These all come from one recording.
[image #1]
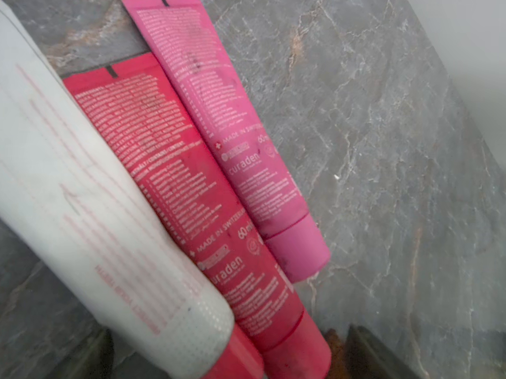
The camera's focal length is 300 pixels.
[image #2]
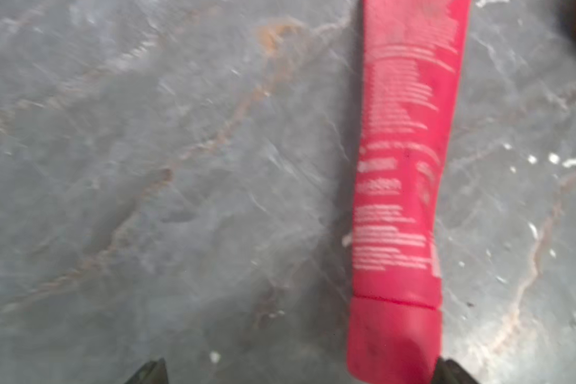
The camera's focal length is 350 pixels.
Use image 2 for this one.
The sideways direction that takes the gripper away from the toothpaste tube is left.
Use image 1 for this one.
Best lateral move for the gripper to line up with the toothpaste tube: left.
